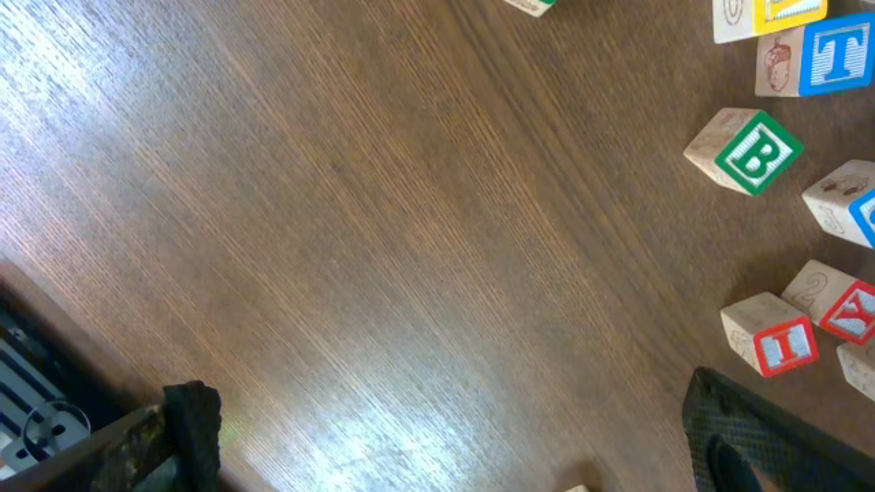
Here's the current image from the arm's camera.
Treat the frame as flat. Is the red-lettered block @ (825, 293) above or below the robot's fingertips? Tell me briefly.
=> In the frame, the red-lettered block @ (825, 293) is above the robot's fingertips.
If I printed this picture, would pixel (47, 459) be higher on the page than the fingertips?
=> No.
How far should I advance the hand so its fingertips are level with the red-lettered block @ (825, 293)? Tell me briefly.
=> Roughly 5.3in.
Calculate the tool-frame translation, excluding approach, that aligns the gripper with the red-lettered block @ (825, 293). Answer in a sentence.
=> The alignment correction needed for the red-lettered block @ (825, 293) in gripper coordinates is 8.3in to the right and 2.2in down.
